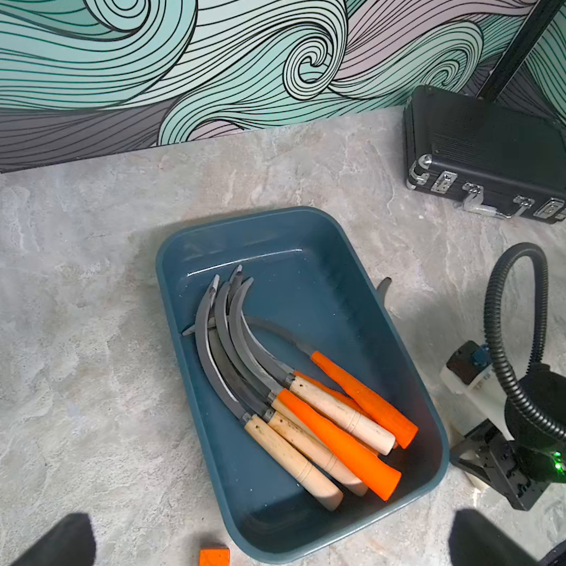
EE vertical move in image to aim at the small orange cube at column 214, row 558	down
forward distance from the fingertips along the gripper's axis to the orange-handled sickle at column 376, row 406	10.8 inches
jaw tips to the outermost wooden-handled sickle at column 286, row 455 forward along the tool axis	9.3 inches
